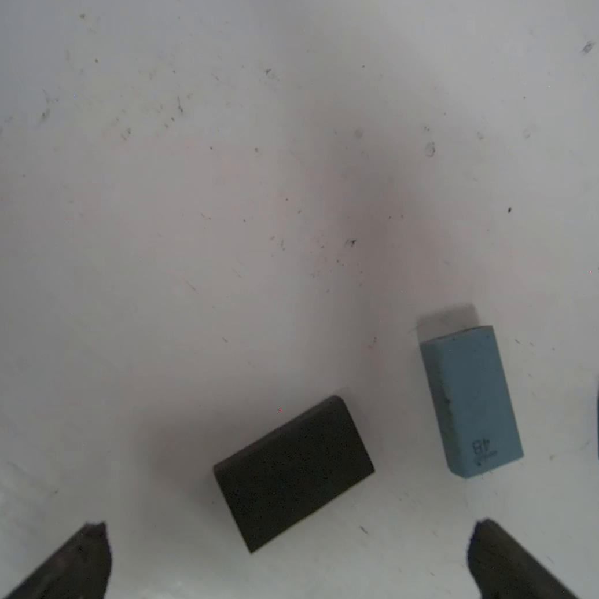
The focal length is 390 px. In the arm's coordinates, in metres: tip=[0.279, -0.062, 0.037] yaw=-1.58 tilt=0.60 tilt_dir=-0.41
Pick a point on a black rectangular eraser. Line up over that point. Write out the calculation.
Black rectangular eraser: pixel (276, 481)
Where the gripper would land: (266, 506)
Error right in the image ≈ 0.003 m
Error up in the image ≈ 0.006 m
Image right, in the arm's axes = (cos(yaw), sin(yaw)) = (cos(-1.58), sin(-1.58)) = (-0.009, -1.000)
Image up, in the arm's axes = (-sin(yaw), cos(yaw)) = (1.000, -0.009)
Move = error right * image right + error up * image up = 0.003 * (-0.009, -1.000) + 0.006 * (1.000, -0.009) = (0.006, -0.003) m
Goal = tip + move = (0.279, -0.062) + (0.006, -0.003) = (0.285, -0.065) m
Length of the move = sqrt(0.006^2 + (-0.003)^2) = 0.007 m
Already lined up (within 0.02 m)? 0.007 < 0.02, so yes
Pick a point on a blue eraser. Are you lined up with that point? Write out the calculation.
Blue eraser: pixel (462, 359)
Where the gripper would land: (266, 506)
Error right in the image ≈ 0.068 m
Error up in the image ≈ 0.040 m
Image right, in the arm's axes = (cos(yaw), sin(yaw)) = (cos(-1.58), sin(-1.58)) = (-0.009, -1.000)
Image up, in the arm's axes = (-sin(yaw), cos(yaw)) = (1.000, -0.009)
Move = error right * image right + error up * image up = 0.068 * (-0.009, -1.000) + 0.040 * (1.000, -0.009) = (0.039, -0.068) m
Goal = tip + move = (0.279, -0.062) + (0.039, -0.068) = (0.318, -0.130) m
Length of the move = sqrt(0.039^2 + (-0.068)^2) = 0.078 m
Lined up (within 0.02 m)? 0.078 >= 0.02, so no
